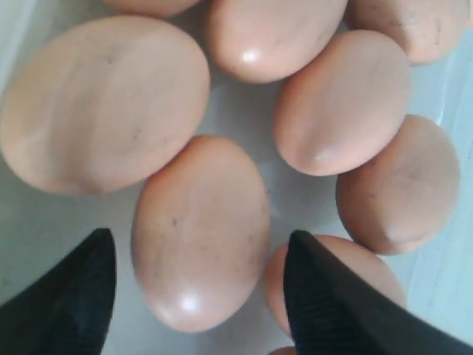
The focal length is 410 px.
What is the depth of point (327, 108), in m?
0.14
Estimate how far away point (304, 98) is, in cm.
14.0
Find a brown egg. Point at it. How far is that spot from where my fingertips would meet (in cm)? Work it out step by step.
Where the fingertips would meet: pixel (204, 258), depth ≈ 12.0 cm
Brown egg: pixel (106, 104), depth ≈ 9.2 cm
Ahead = object depth − fingertip depth = 9.2 − 12.0 = -2.8 cm
Right of the fingertips ≈ -2.2 cm
Down from the fingertips ≈ -4.2 cm
Distance = √(ahead² + right² + down²) = √((-2.8)² + (-2.2)² + (-4.2)²) = 5.5 cm
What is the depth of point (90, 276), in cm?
9.1
